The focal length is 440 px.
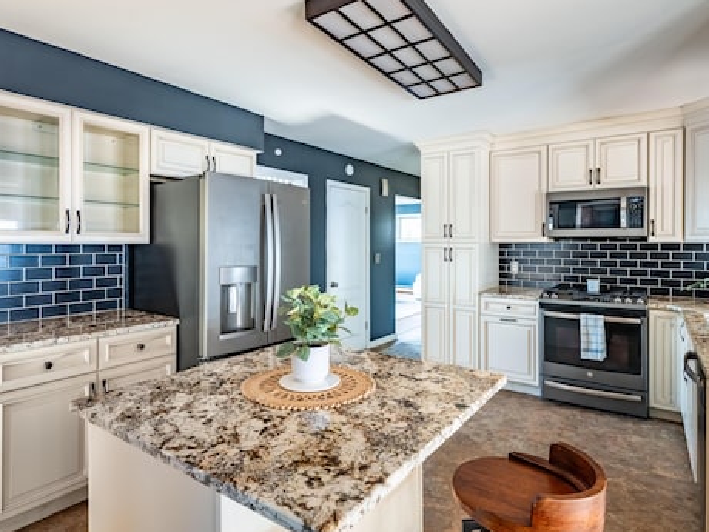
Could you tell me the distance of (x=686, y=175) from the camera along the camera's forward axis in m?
3.70

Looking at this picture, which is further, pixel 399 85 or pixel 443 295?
pixel 443 295

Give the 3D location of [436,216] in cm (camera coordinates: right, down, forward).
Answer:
(81, -50, 453)

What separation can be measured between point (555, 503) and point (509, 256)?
12.7 ft

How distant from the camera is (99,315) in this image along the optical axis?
2.66 m

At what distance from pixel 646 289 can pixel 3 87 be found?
4984mm

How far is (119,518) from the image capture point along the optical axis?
1.20 metres

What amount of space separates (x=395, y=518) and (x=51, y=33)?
2821mm

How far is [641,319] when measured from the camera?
3.61 meters

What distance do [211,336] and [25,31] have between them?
1.91 meters

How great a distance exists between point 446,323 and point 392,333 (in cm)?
186

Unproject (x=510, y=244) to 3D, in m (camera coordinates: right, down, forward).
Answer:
(1.61, -0.23, 4.79)

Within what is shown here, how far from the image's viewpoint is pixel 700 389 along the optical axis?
2060mm

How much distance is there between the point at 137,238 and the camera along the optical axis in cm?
272

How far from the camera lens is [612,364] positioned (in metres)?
3.74

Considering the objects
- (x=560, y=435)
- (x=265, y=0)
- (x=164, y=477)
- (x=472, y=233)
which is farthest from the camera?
(x=472, y=233)

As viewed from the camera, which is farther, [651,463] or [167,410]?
[651,463]

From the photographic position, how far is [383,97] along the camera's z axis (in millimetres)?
3277

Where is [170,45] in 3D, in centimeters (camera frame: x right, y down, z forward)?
(-104, -124, 237)

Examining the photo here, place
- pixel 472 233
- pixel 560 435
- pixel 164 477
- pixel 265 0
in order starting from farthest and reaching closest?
pixel 472 233 > pixel 560 435 > pixel 265 0 > pixel 164 477

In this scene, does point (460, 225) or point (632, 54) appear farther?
point (460, 225)

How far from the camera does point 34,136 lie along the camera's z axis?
7.79 feet

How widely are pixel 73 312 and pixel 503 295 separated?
352 centimetres
